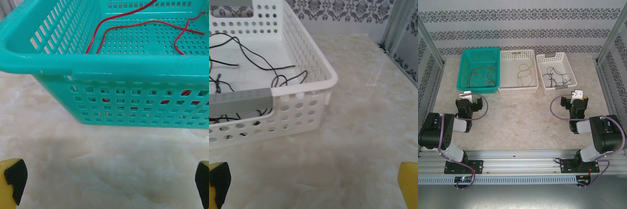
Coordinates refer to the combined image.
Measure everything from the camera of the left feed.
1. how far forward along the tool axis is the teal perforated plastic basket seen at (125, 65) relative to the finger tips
around 9 millimeters
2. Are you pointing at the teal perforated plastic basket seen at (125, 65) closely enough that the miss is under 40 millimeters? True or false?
false
